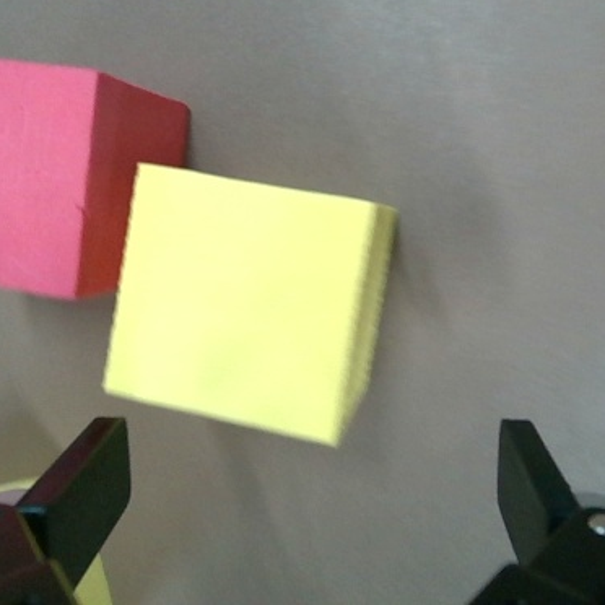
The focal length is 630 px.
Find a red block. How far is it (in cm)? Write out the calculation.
Position in the image: (15, 173)
Edges: (26, 292), (49, 65)
Size in pixels = √((49 − 26)² + (292 − 65)²) = 228 px
Physical size ≈ 6.1 cm
Distance = focal length × physical size ÷ size in pixels = 630 × 6.1 ÷ 228 = 16.9 cm
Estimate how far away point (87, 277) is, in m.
0.17
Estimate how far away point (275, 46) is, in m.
0.22
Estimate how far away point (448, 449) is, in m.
0.21
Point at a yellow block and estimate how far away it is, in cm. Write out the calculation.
Position in the image: (248, 303)
Edges: (228, 422), (269, 185)
Size in pixels = √((269 − 228)² + (422 − 185)²) = 241 px
Physical size ≈ 6.1 cm
Distance = focal length × physical size ÷ size in pixels = 630 × 6.1 ÷ 241 = 15.9 cm
